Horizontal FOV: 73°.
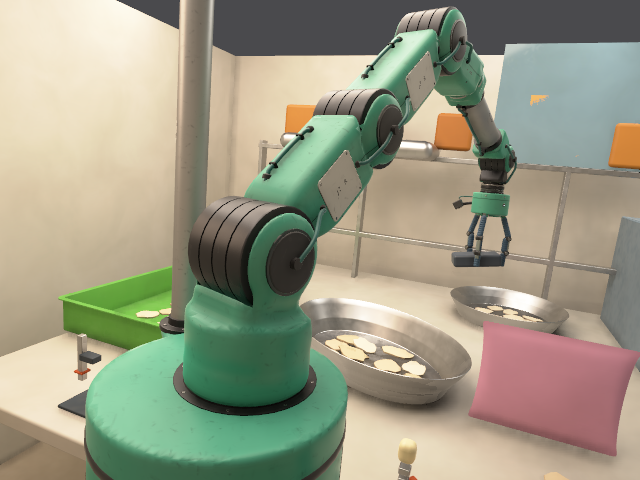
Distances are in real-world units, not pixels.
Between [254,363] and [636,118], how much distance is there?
2.373 meters

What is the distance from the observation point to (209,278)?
54.3 cm

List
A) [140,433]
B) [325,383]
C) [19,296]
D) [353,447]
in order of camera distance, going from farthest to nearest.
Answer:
[19,296], [353,447], [325,383], [140,433]

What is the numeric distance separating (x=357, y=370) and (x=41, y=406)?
0.881m

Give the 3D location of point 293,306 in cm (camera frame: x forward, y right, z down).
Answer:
(56.2, -3.4, 8.6)

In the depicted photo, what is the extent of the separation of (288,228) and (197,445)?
25.6 cm

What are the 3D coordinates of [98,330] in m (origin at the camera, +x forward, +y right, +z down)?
(1.564, -0.801, 0.327)

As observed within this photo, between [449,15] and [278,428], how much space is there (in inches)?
28.51

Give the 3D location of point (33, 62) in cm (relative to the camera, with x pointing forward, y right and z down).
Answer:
(185.5, -122.9, -76.1)

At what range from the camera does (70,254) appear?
7.080 feet

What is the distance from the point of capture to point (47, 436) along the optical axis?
3.550ft

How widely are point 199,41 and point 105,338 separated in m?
1.253

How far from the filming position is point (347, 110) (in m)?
0.642

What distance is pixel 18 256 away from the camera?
6.293 feet

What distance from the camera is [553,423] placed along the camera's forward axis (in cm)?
118.1

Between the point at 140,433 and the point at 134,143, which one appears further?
the point at 134,143

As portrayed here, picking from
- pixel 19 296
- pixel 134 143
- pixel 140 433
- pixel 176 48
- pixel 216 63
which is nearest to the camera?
pixel 140 433

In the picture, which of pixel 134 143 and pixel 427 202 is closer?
pixel 134 143

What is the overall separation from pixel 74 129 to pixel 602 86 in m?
2.581

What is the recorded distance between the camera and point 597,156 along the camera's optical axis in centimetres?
217.5

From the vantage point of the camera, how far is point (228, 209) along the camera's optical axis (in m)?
0.543

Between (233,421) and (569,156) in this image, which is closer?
(233,421)

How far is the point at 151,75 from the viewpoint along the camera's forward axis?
2472 mm
